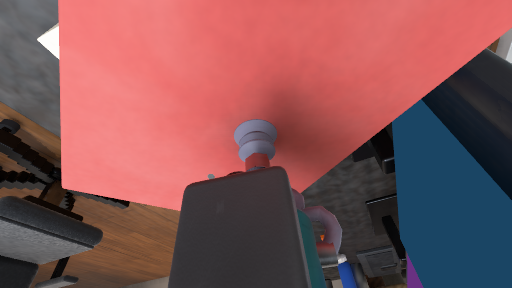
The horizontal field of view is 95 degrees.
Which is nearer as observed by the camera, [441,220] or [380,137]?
[441,220]

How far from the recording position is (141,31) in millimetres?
90

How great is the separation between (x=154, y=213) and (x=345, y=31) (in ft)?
8.885

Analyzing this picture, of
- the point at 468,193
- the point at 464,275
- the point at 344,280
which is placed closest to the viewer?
the point at 468,193

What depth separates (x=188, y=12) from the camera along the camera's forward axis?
0.086 meters

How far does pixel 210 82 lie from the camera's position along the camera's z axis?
108 mm

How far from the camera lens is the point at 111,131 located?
0.127 meters

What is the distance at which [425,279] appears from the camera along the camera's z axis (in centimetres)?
49.8

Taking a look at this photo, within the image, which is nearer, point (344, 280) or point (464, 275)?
point (464, 275)

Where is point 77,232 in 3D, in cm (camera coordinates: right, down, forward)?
(-110.1, 54.6, 144.6)

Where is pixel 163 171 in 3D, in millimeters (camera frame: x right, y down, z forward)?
(-61, 18, 155)

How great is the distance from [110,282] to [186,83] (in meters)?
5.458

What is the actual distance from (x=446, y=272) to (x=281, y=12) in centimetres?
41.3

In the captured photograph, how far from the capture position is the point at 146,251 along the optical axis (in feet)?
10.558

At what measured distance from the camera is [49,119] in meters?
0.498

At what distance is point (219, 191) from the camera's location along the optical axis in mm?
66

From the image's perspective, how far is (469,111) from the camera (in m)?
0.173

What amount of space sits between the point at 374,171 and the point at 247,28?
740mm

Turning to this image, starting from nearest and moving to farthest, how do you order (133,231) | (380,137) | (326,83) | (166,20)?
(166,20) < (326,83) < (380,137) < (133,231)

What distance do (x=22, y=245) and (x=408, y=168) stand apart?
203.8 cm

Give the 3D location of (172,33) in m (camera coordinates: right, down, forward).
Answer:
(-0.033, -0.043, 0.091)

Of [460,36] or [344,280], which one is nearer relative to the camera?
[460,36]

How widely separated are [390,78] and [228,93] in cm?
7.8
